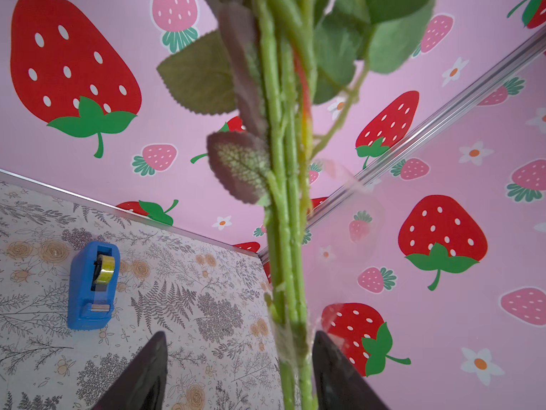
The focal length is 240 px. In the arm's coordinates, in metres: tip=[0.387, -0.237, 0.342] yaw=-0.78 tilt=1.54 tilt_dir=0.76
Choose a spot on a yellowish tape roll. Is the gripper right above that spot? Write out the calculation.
Yellowish tape roll: at (105, 260)
Spot straight below the gripper: (243, 339)
Offset right in the picture ≈ -0.044 m
Offset up in the picture ≈ 0.221 m
Picture right, in the arm's axes = (cos(yaw), sin(yaw)) = (cos(-0.78), sin(-0.78)) = (0.711, -0.703)
Picture up, in the arm's axes = (-sin(yaw), cos(yaw)) = (0.703, 0.711)
Move = offset right × picture right + offset up × picture up = -0.044 × (0.711, -0.703) + 0.221 × (0.703, 0.711) = (0.124, 0.188) m
New position = tip + move = (0.387, -0.237) + (0.124, 0.188) = (0.511, -0.049) m
Length of the move = √(0.124² + 0.188²) = 0.225 m
Lined up (within 0.02 m)? 0.225 ≥ 0.02, so no
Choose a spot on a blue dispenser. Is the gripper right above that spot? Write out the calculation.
Blue dispenser: at (93, 280)
Spot straight below the gripper: (243, 339)
Offset right in the picture ≈ -0.042 m
Offset up in the picture ≈ 0.202 m
Picture right, in the arm's axes = (cos(yaw), sin(yaw)) = (cos(-0.78), sin(-0.78)) = (0.711, -0.703)
Picture up, in the arm's axes = (-sin(yaw), cos(yaw)) = (0.703, 0.711)
Move = offset right × picture right + offset up × picture up = -0.042 × (0.711, -0.703) + 0.202 × (0.703, 0.711) = (0.112, 0.173) m
New position = tip + move = (0.387, -0.237) + (0.112, 0.173) = (0.499, -0.064) m
Length of the move = √(0.112² + 0.173²) = 0.206 m
Lined up (within 0.02 m)? 0.206 ≥ 0.02, so no
